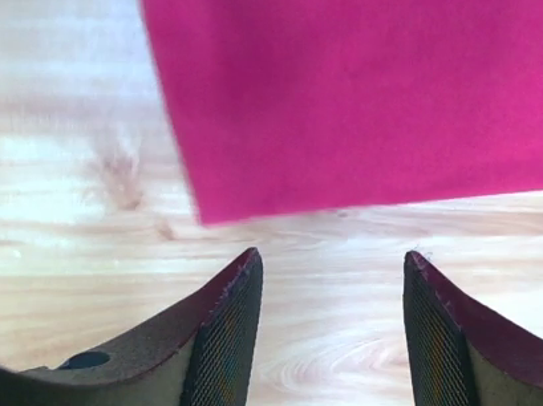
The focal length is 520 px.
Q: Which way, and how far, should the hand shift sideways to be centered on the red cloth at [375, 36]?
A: right: 0.015 meters
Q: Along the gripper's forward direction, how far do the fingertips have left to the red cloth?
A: about 0.085 meters
